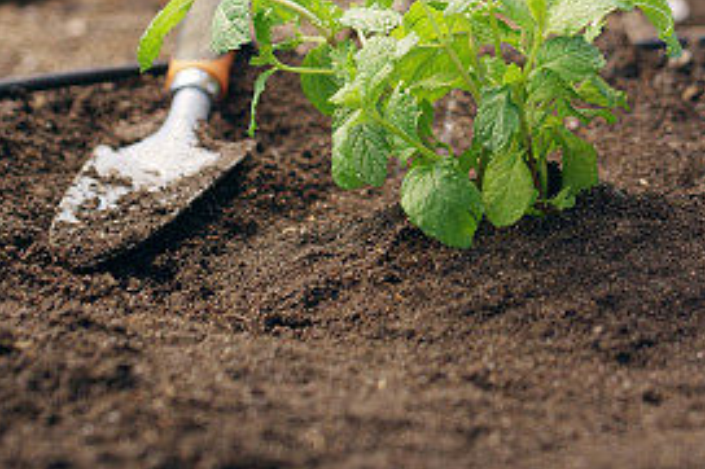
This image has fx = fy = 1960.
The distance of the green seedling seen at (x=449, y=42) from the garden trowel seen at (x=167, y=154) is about 0.161 meters.
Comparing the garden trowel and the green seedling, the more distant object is the garden trowel.
